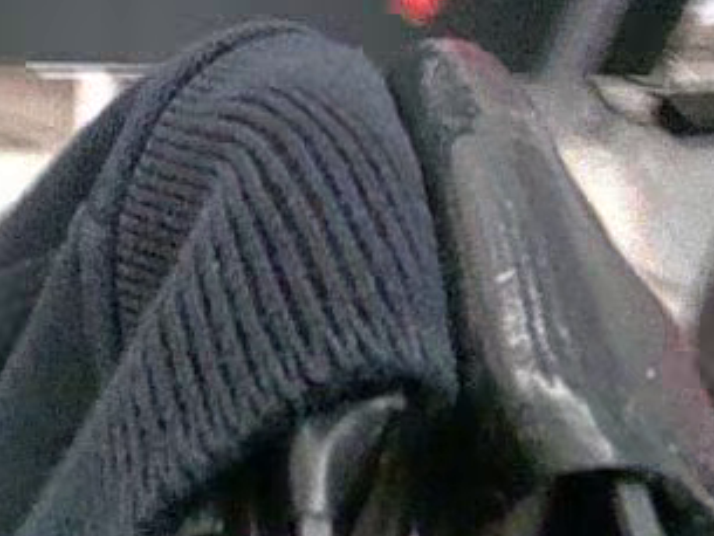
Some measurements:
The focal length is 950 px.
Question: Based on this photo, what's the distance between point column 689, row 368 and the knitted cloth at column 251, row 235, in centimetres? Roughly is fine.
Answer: 4 centimetres

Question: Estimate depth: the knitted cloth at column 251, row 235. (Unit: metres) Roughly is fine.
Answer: 0.06 metres

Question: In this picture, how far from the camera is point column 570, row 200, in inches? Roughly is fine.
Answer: 3 inches

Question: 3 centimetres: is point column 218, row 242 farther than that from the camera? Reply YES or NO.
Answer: YES

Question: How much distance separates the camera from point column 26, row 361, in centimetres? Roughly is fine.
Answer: 9 centimetres

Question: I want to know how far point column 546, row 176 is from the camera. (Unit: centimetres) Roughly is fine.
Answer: 7 centimetres

